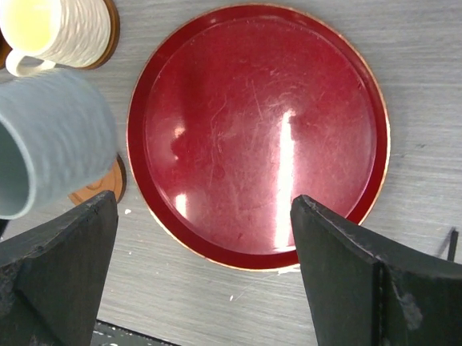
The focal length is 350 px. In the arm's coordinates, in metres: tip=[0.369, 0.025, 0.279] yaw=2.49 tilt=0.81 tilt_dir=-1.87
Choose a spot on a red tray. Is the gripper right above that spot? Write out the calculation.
Red tray: pixel (258, 123)
Where the gripper would land: (287, 146)
Gap right in the picture ~ -0.034 m
Gap up in the picture ~ 0.026 m
Picture right, in the arm's axes = (cos(yaw), sin(yaw)) = (cos(2.49), sin(2.49)) = (-0.795, 0.606)
Picture up, in the arm's axes = (-sin(yaw), cos(yaw)) = (-0.606, -0.795)
Move = gap right * picture right + gap up * picture up = -0.034 * (-0.795, 0.606) + 0.026 * (-0.606, -0.795) = (0.011, -0.041) m
Goal = tip + move = (0.369, 0.025) + (0.011, -0.041) = (0.380, -0.016) m
Length of the move = sqrt(0.011**2 + (-0.041)**2) = 0.042 m
Lined up (within 0.02 m)? 0.042 >= 0.02, so no
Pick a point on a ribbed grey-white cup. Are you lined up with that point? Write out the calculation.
Ribbed grey-white cup: pixel (26, 142)
Where the gripper would land: (287, 146)
Gap right in the picture ~ -0.133 m
Gap up in the picture ~ 0.019 m
Picture right, in the arm's axes = (cos(yaw), sin(yaw)) = (cos(2.49), sin(2.49)) = (-0.795, 0.606)
Picture up, in the arm's axes = (-sin(yaw), cos(yaw)) = (-0.606, -0.795)
Move = gap right * picture right + gap up * picture up = -0.133 * (-0.795, 0.606) + 0.019 * (-0.606, -0.795) = (0.094, -0.096) m
Goal = tip + move = (0.369, 0.025) + (0.094, -0.096) = (0.463, -0.071) m
Length of the move = sqrt(0.094**2 + (-0.096)**2) = 0.134 m
Lined up (within 0.02 m)? 0.134 >= 0.02, so no
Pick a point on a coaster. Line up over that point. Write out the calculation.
Coaster: pixel (114, 182)
Where the gripper would land: (287, 146)
Gap right in the picture ~ -0.236 m
Gap up in the picture ~ -0.057 m
Picture right, in the arm's axes = (cos(yaw), sin(yaw)) = (cos(2.49), sin(2.49)) = (-0.795, 0.606)
Picture up, in the arm's axes = (-sin(yaw), cos(yaw)) = (-0.606, -0.795)
Move = gap right * picture right + gap up * picture up = -0.236 * (-0.795, 0.606) + (-0.057) * (-0.606, -0.795) = (0.222, -0.098) m
Goal = tip + move = (0.369, 0.025) + (0.222, -0.098) = (0.591, -0.073) m
Length of the move = sqrt(0.222**2 + (-0.098)**2) = 0.243 m
Lined up before the move (within 0.02 m)? 0.243 >= 0.02, so no
